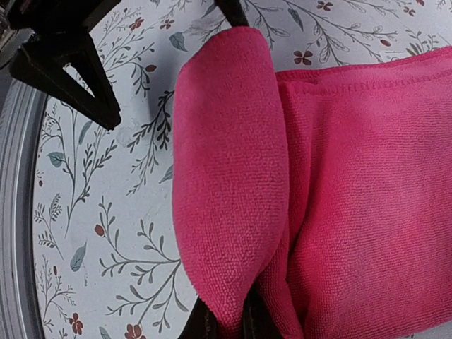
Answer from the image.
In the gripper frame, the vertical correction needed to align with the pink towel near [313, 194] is 3.1cm up.
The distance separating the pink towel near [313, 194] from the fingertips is 5.7cm.
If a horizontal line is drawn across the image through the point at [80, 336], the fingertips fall above it.
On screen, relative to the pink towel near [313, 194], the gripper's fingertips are lower.
